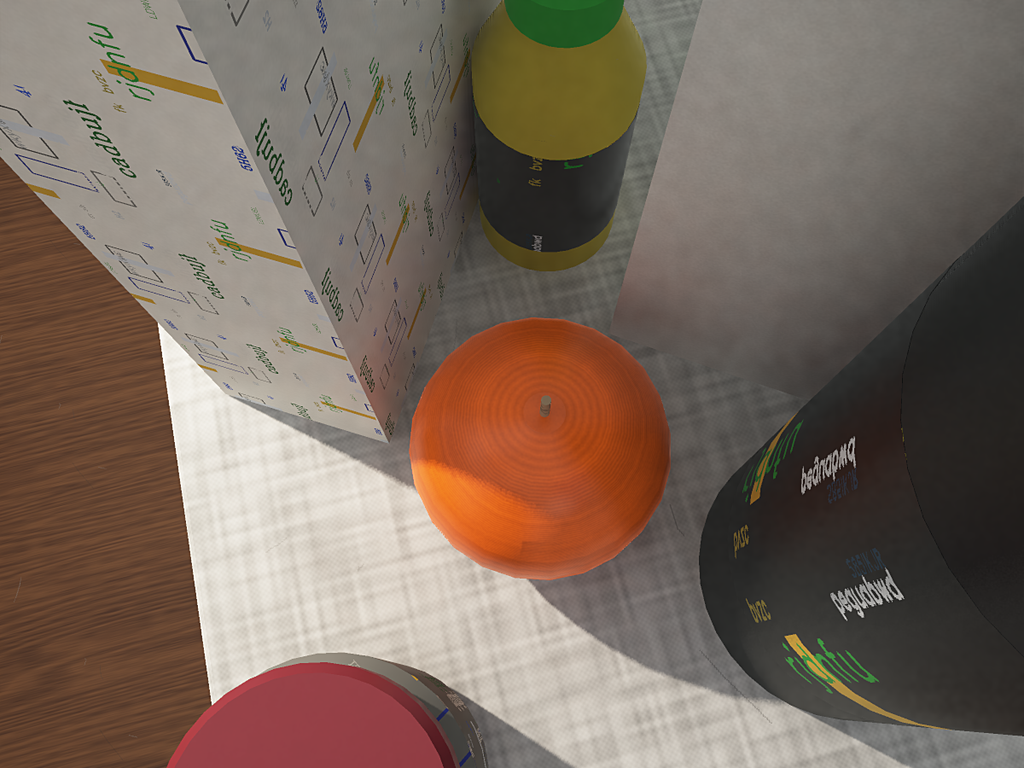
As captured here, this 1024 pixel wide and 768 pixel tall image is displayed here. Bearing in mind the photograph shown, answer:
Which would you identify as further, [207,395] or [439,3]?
[207,395]

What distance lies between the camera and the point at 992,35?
146mm

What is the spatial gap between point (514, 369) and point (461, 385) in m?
0.015

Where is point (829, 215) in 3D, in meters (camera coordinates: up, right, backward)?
(0.038, 0.072, -0.205)

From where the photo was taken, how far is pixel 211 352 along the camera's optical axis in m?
0.256

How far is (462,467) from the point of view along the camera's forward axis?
0.757ft

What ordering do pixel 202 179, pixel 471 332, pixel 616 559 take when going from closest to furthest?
pixel 202 179 < pixel 616 559 < pixel 471 332

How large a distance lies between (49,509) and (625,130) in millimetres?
1045

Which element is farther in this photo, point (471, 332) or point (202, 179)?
point (471, 332)

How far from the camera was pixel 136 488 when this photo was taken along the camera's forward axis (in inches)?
43.09

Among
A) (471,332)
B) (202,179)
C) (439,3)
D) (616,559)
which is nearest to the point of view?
(202,179)

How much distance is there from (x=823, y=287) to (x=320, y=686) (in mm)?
157

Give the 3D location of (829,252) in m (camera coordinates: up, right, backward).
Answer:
(0.032, 0.077, -0.219)

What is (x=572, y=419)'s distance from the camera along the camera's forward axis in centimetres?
22.8

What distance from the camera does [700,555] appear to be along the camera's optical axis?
284 millimetres

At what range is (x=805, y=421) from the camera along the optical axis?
199 mm

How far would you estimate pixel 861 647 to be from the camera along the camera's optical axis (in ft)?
0.584

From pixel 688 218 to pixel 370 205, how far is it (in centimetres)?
8.0

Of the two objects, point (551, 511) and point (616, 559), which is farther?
point (616, 559)

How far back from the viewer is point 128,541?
107.4cm

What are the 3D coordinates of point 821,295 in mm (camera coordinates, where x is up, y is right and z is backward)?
(23, 82, -238)

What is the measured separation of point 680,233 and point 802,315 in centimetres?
4.6

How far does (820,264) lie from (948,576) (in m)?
0.110
